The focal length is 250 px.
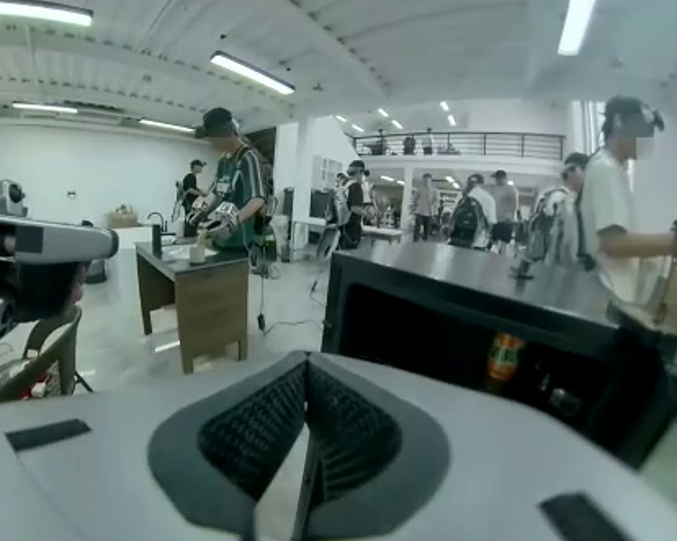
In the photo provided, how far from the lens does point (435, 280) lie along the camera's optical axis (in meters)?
0.260

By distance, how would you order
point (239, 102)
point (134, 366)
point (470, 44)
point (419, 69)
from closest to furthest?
point (134, 366) → point (470, 44) → point (419, 69) → point (239, 102)

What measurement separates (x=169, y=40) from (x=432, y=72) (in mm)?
3145

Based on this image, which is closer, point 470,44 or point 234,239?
point 234,239

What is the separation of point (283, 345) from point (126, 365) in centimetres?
115.1

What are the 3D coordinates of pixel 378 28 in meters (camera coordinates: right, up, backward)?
(0.460, 2.266, -1.705)

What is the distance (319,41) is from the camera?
1.815 m

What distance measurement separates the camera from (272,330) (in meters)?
2.090

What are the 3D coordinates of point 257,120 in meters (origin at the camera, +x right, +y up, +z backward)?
(-1.578, 2.997, -4.194)

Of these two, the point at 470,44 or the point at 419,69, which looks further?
the point at 419,69

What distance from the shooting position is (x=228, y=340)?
143.3cm

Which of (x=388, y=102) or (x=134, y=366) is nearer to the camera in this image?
(x=134, y=366)

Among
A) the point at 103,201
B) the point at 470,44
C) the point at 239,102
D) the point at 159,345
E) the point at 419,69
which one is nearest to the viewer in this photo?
the point at 159,345

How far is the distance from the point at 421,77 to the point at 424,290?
139.60 inches

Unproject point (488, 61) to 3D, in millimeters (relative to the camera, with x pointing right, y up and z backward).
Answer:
(1740, 2209, -1967)

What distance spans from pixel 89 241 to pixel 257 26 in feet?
9.424

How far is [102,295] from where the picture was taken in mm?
2016

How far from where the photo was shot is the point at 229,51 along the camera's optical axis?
6.671 ft

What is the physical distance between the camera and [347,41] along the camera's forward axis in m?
1.951

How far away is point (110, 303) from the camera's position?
1917 mm

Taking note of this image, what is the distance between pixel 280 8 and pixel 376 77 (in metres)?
1.724

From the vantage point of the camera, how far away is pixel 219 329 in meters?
1.362

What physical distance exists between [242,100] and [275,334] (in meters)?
3.613
